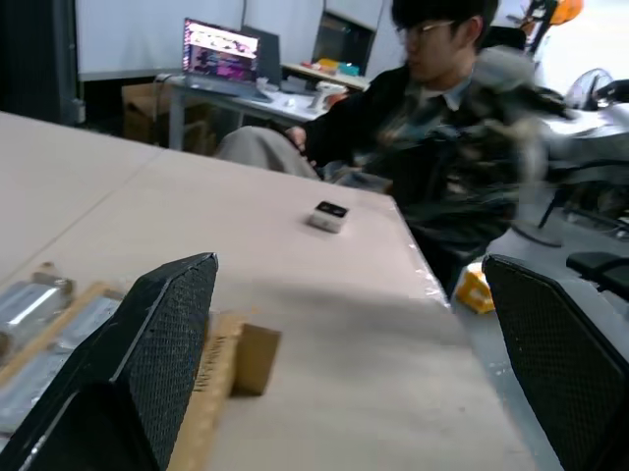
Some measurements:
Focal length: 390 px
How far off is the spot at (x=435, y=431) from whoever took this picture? 26.1 cm
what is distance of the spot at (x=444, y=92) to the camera 88.4 cm
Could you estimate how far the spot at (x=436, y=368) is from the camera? 31.9 cm
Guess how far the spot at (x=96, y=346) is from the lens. 6.2 cm
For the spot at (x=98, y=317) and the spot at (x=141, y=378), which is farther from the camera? the spot at (x=98, y=317)
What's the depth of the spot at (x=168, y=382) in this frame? 7.1 cm
